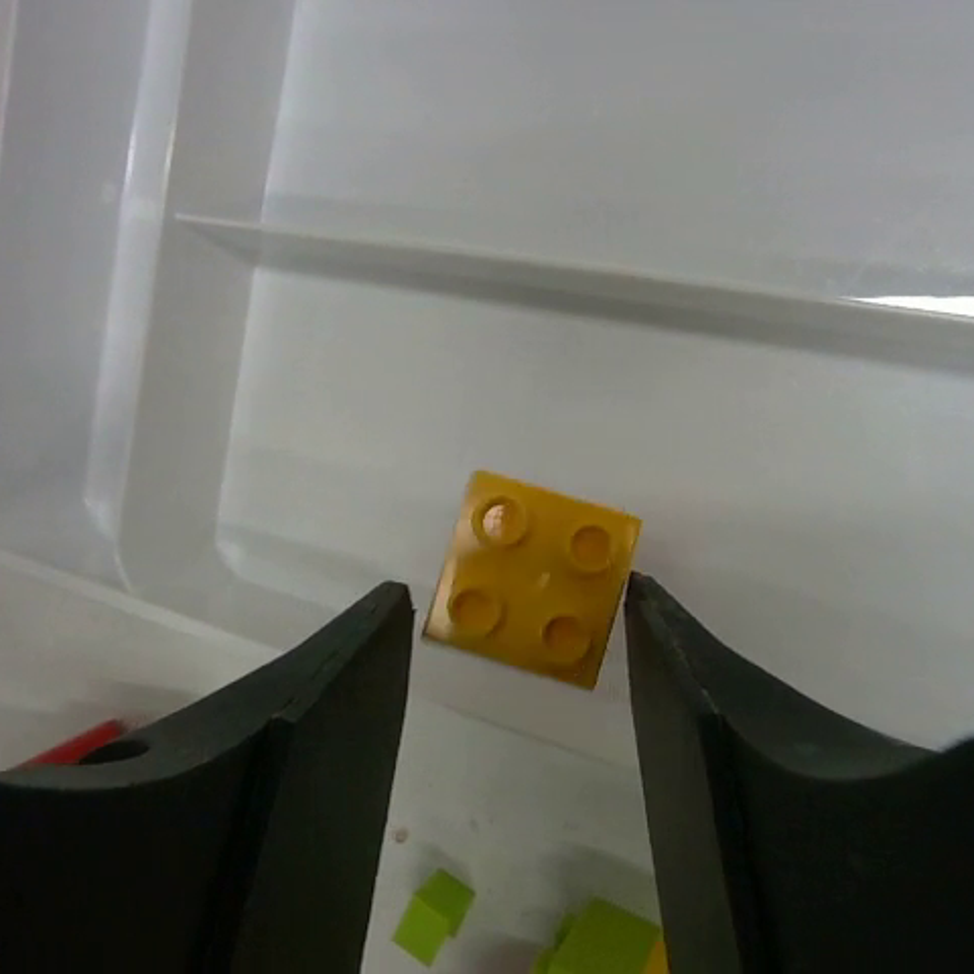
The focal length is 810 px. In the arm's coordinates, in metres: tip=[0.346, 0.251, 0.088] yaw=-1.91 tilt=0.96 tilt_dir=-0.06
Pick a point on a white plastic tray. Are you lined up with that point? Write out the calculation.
White plastic tray: at (335, 254)
Spot straight below the gripper: (517, 596)
Gap right in the picture ≈ -0.068 m
Gap up in the picture ≈ 0.085 m
Picture right, in the arm's axes = (cos(yaw), sin(yaw)) = (cos(-1.91), sin(-1.91)) = (-0.333, -0.943)
Picture up, in the arm's axes = (-sin(yaw), cos(yaw)) = (0.943, -0.333)
Move = gap right · picture right + gap up · picture up = -0.068 · (-0.333, -0.943) + 0.085 · (0.943, -0.333) = (0.103, 0.036) m
Goal = tip + move = (0.346, 0.251) + (0.103, 0.036) = (0.449, 0.287) m
Distance to move = √(0.103² + 0.036²) = 0.109 m
Lined up (within 0.02 m)? 0.109 ≥ 0.02, so no
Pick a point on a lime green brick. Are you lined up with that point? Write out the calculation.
Lime green brick: at (611, 942)
Spot straight below the gripper: (517, 596)
Gap right in the picture ≈ 0.000 m
Gap up in the picture ≈ -0.091 m
Picture right, in the arm's axes = (cos(yaw), sin(yaw)) = (cos(-1.91), sin(-1.91)) = (-0.333, -0.943)
Picture up, in the arm's axes = (-sin(yaw), cos(yaw)) = (0.943, -0.333)
Move = gap right · picture right + gap up · picture up = 0.000 · (-0.333, -0.943) + (-0.091) · (0.943, -0.333) = (-0.086, 0.030) m
Goal = tip + move = (0.346, 0.251) + (-0.086, 0.030) = (0.260, 0.281) m
Distance to move = √((-0.086)² + 0.030²) = 0.091 m
Lined up (within 0.02 m)? 0.091 ≥ 0.02, so no
